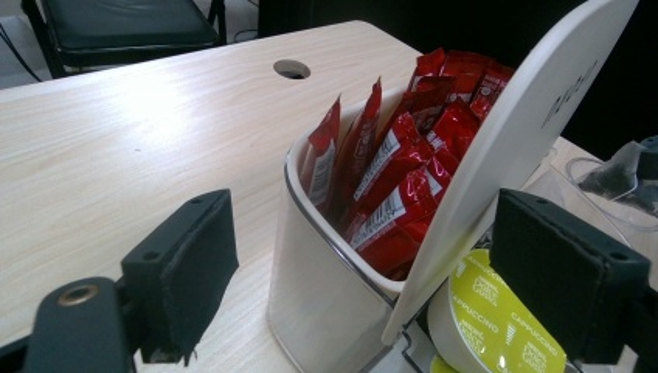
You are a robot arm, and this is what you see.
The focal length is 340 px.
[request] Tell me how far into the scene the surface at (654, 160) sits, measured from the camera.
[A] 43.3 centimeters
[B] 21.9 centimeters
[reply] B
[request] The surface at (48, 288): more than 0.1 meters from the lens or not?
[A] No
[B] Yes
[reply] B
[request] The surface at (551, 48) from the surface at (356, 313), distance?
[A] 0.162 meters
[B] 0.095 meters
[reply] B
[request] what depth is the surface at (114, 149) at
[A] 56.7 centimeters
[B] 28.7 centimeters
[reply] B
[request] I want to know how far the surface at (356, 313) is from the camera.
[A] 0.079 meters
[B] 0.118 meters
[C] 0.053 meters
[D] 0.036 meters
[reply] B
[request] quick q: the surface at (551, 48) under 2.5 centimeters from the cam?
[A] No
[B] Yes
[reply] A
